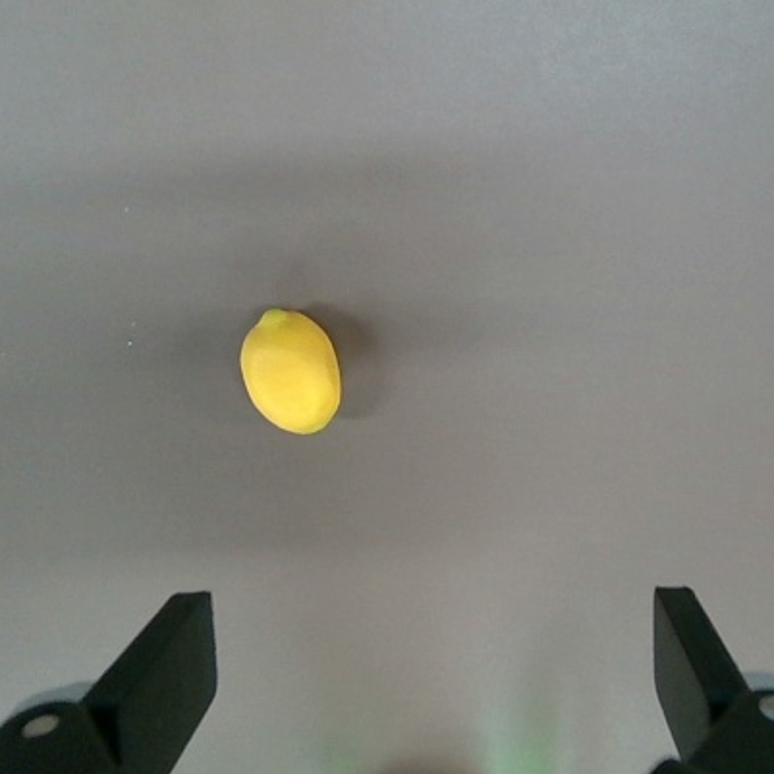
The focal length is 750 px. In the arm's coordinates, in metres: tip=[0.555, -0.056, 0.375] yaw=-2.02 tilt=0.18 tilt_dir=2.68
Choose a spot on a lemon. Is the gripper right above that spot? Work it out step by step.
Lemon: at (288, 358)
Going straight down, the gripper lands at: (463, 256)
Offset right in the image: about -0.116 m
Offset up in the image: about -0.056 m
Image right, in the arm's axes = (cos(yaw), sin(yaw)) = (cos(-2.02), sin(-2.02)) = (-0.434, -0.901)
Image up, in the arm's axes = (-sin(yaw), cos(yaw)) = (0.901, -0.434)
Move = offset right * image right + offset up * image up = -0.116 * (-0.434, -0.901) + (-0.056) * (0.901, -0.434) = (0.000, 0.129) m
New position = tip + move = (0.555, -0.056) + (0.000, 0.129) = (0.555, 0.073) m
Distance to move = sqrt(0.000^2 + 0.129^2) = 0.129 m
Lined up (within 0.02 m)? 0.129 >= 0.02, so no
